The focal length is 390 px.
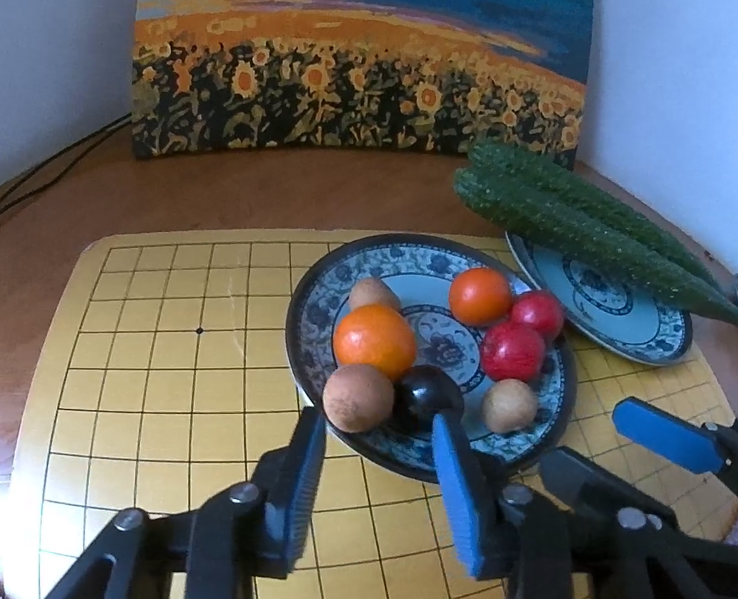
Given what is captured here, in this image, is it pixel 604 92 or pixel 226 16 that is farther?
pixel 604 92

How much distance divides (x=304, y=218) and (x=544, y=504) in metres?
0.23

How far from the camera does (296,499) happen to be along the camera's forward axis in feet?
0.24

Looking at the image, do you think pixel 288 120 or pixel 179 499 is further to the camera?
pixel 288 120

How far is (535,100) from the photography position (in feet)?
1.21

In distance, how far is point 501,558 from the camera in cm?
5.9

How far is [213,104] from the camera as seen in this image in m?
0.29

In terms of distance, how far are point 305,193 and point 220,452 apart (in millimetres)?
201

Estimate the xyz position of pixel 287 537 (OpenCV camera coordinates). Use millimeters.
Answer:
(-16, 46, 64)

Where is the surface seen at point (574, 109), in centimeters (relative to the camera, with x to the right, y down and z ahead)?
(24.9, -23.6, 38.7)

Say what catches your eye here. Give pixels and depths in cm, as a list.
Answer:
- blue-patterned plate [303, 292]: 18.6 cm
- dark plum [425, 393]: 14.1 cm

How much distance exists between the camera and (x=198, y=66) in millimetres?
266

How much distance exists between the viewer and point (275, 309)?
19.7 cm

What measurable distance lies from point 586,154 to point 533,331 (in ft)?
1.48

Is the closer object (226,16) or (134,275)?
(134,275)

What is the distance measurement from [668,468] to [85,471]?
0.30 metres

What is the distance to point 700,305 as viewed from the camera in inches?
8.66

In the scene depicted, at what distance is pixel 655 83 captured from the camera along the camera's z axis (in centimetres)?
34.9
